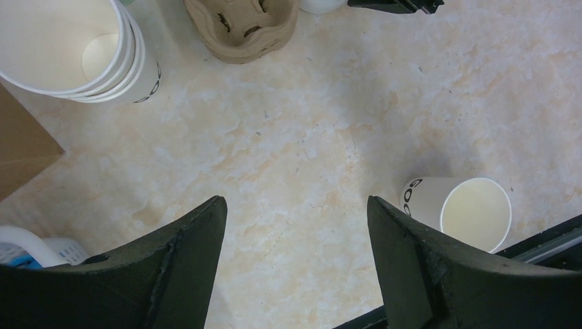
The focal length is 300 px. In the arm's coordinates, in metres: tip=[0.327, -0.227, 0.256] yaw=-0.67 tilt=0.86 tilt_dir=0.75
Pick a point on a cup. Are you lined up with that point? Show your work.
Cup: pixel (459, 205)
Where the gripper would land if lowered vertically: (264, 175)
Gap right in the picture: about 0.250 m
Gap up in the picture: about -0.039 m
Picture right, in the arm's axes = (cos(yaw), sin(yaw)) = (cos(-0.67), sin(-0.67)) = (0.784, -0.621)
Picture up, in the arm's axes = (-sin(yaw), cos(yaw)) = (0.621, 0.784)
Move = gap right * picture right + gap up * picture up = 0.250 * (0.784, -0.621) + (-0.039) * (0.621, 0.784) = (0.172, -0.186) m
New position = tip + move = (0.327, -0.227) + (0.172, -0.186) = (0.499, -0.413) m
Length of the move = sqrt(0.172^2 + (-0.186)^2) = 0.253 m
Lined up (within 0.02 m)? 0.253 >= 0.02, so no
